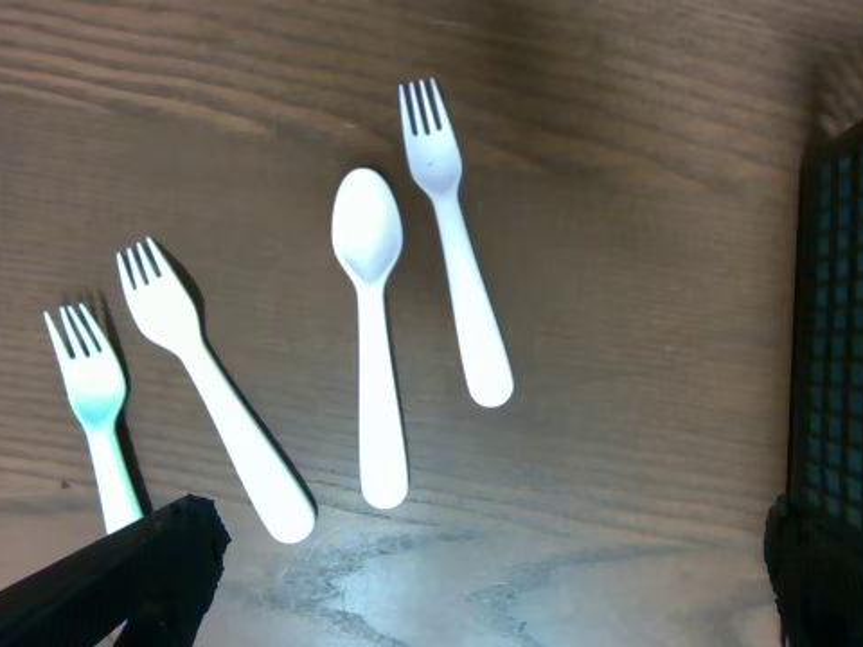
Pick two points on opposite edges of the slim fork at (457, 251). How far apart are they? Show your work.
True size: about 16.5 cm
Edges: (415, 81), (496, 405)
Apparent size = sqrt((496 - 415)^2 + (405 - 81)^2) = 334 px
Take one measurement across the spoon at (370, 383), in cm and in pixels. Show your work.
True size: about 16.1 cm
Edges: (366, 169), (373, 505)
Apparent size = sqrt((373 - 366)^2 + (505 - 169)^2) = 336 px
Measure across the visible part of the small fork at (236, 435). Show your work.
True size: about 15.9 cm
Edges: (127, 250), (298, 539)
Apparent size = sqrt((298 - 127)^2 + (539 - 250)^2) = 336 px
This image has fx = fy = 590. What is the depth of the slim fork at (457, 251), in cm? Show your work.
Distance = focal length * true size / apparent size = 590 * 16.5 / 334 = 29.1 cm
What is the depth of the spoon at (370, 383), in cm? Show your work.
Distance = focal length * true size / apparent size = 590 * 16.1 / 336 = 28.3 cm
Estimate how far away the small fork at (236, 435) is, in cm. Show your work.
Distance = focal length * true size / apparent size = 590 * 15.9 / 336 = 27.9 cm
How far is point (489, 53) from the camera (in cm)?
29.5
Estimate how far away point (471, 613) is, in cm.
28.2
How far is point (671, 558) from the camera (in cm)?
29.1
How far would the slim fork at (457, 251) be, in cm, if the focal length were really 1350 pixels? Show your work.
Distance = focal length * true size / apparent size = 1350 * 16.5 / 334 = 66.7 cm
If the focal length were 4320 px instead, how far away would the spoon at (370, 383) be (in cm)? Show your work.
Distance = focal length * true size / apparent size = 4320 * 16.1 / 336 = 207.0 cm
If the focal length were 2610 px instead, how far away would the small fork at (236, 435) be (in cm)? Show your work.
Distance = focal length * true size / apparent size = 2610 * 15.9 / 336 = 123.5 cm
